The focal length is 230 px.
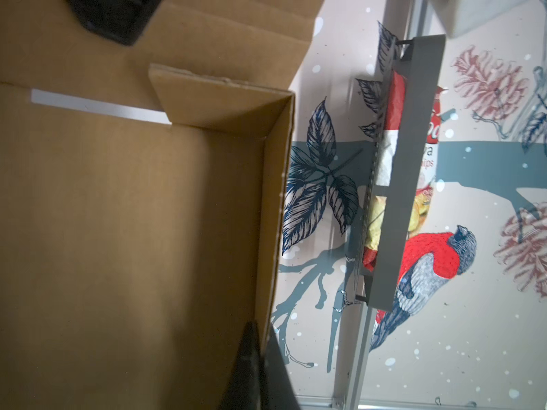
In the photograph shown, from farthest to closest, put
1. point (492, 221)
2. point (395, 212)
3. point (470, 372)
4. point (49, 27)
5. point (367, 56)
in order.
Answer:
point (470, 372) > point (492, 221) > point (367, 56) > point (395, 212) > point (49, 27)

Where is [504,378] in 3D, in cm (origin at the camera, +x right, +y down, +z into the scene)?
(60.4, 42.8, 65.3)

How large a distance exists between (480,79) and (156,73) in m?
0.633

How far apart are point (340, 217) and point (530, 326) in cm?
55.3

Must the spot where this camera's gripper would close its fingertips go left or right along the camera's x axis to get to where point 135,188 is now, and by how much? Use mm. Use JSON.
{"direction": "left", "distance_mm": 61}

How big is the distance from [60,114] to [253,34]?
0.311ft

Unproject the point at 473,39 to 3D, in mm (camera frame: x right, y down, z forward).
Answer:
(381, -298, 463)

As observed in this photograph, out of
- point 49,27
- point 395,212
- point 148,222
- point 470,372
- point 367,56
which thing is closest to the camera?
point 49,27

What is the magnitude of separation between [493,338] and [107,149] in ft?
2.922

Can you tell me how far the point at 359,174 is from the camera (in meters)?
0.523

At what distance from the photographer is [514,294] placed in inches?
23.71

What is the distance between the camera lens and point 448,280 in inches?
23.32

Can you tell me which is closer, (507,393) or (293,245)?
(293,245)

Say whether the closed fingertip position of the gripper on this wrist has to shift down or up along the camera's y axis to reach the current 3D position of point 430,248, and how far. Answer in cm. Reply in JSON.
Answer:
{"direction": "down", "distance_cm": 4.6}

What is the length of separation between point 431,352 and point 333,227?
0.419 metres

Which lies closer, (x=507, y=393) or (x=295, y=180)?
(x=295, y=180)

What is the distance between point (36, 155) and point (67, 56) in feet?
0.154

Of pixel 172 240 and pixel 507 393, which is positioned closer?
pixel 172 240

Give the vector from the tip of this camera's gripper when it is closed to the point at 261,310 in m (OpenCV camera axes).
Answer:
(0.002, -0.010, -0.002)

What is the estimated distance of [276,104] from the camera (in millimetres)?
91

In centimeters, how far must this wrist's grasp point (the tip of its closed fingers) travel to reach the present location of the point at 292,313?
55.1

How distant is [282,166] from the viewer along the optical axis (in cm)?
8.6

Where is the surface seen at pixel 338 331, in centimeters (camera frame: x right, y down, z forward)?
(16.5, 30.5, 61.2)

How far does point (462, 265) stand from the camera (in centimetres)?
58.4

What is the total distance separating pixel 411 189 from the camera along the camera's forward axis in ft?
1.152

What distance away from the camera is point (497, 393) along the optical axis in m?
0.663

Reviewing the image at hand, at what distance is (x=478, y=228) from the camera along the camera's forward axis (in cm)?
56.3
